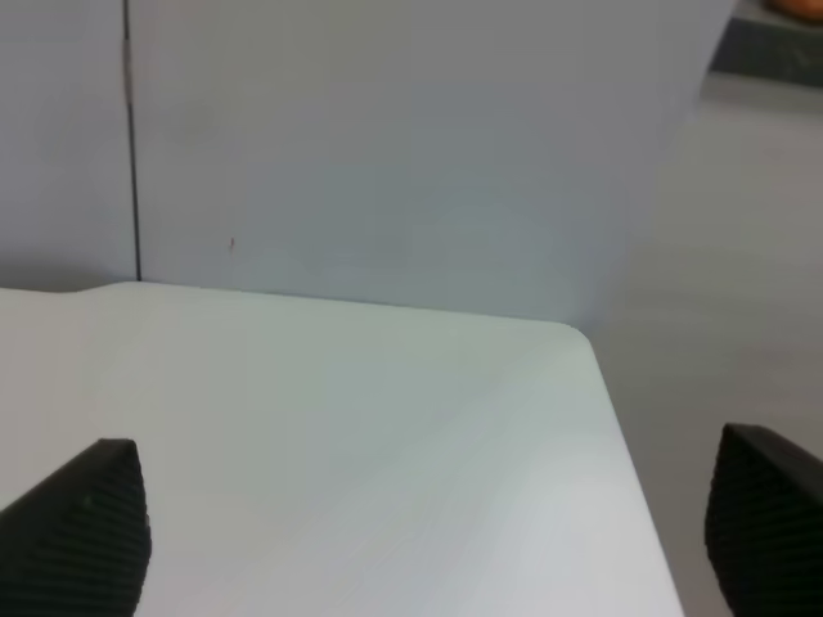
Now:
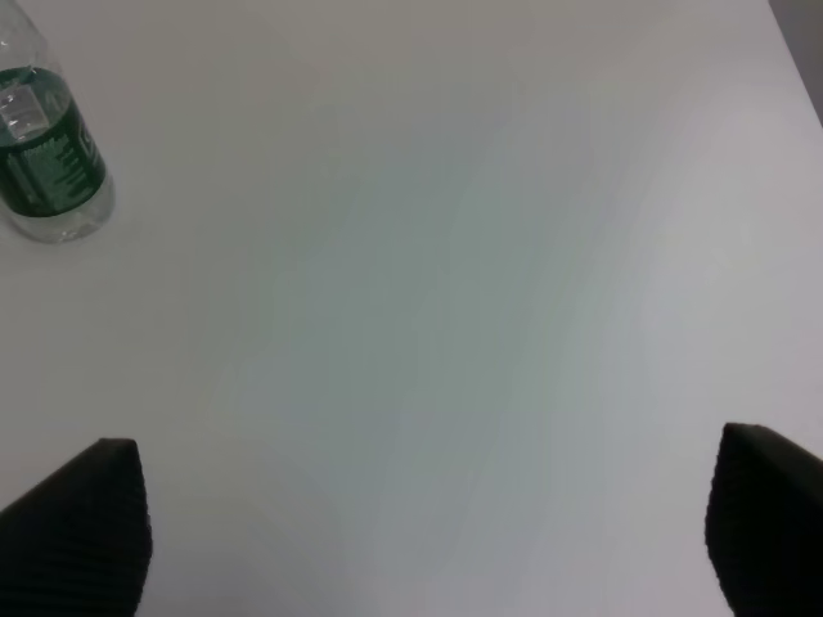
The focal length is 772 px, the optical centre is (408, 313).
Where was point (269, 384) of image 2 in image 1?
out of view
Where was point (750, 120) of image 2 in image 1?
[584, 500]
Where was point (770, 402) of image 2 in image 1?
out of view
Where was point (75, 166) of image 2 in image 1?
out of view
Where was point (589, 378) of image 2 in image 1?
out of view
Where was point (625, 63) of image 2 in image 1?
[476, 434]
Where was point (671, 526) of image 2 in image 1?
out of view
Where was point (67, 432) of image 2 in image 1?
out of view
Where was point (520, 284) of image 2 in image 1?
out of view
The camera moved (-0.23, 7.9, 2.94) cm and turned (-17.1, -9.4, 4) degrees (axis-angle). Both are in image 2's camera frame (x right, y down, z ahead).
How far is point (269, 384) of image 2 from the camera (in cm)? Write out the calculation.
Match in image 1: out of view, so can't triangulate
Estimated depth ~ 36.6 cm
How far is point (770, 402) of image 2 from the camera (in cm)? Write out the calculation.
Match in image 1: out of view, so can't triangulate
Estimated depth ~ 37.3 cm
